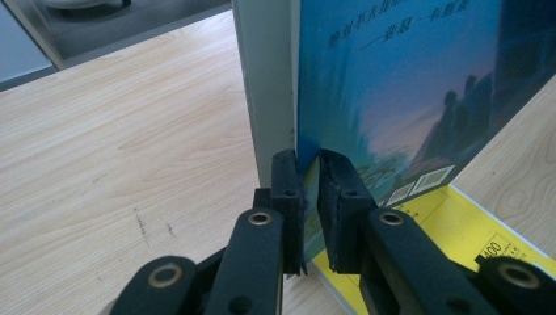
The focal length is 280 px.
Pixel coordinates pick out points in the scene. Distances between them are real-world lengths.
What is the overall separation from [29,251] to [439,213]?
13.86 inches

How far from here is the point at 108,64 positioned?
39.0 cm

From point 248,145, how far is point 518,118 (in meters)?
0.309

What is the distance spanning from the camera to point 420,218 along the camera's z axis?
23.9cm

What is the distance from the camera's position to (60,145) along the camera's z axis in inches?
12.12

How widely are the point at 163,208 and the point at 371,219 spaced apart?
0.235m

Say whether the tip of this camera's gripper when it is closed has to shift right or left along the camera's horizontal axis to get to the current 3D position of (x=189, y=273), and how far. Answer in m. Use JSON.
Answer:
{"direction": "left", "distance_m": 0.028}

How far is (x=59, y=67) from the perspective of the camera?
4.146 ft

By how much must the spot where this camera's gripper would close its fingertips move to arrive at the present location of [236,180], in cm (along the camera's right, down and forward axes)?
(-5.0, 1.6, 16.6)

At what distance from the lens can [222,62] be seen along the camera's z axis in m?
0.390

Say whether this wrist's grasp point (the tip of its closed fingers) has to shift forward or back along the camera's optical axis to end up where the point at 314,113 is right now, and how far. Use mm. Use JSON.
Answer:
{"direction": "back", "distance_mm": 27}

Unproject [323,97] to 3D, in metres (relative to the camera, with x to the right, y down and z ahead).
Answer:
(0.013, -0.017, 0.083)

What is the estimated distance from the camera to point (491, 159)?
290mm

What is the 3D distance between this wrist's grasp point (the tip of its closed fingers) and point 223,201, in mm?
169

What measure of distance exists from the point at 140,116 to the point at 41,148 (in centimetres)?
10.7

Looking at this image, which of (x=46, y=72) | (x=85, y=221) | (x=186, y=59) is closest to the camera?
(x=85, y=221)

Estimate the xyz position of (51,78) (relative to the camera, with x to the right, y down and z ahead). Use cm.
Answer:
(-30.1, -10.5, 37.6)

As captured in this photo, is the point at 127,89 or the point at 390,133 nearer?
the point at 390,133

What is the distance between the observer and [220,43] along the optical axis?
415 mm

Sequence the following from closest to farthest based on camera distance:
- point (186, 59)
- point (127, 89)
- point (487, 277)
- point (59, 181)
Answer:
point (487, 277), point (59, 181), point (127, 89), point (186, 59)

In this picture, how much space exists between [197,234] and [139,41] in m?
1.525

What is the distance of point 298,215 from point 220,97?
29.4cm

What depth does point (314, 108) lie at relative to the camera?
0.084 meters

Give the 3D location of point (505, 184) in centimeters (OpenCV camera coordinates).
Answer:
(22.1, 2.7, 27.3)

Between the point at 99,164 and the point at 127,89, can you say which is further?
the point at 127,89

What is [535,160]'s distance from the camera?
288mm

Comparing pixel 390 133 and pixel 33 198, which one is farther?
pixel 33 198
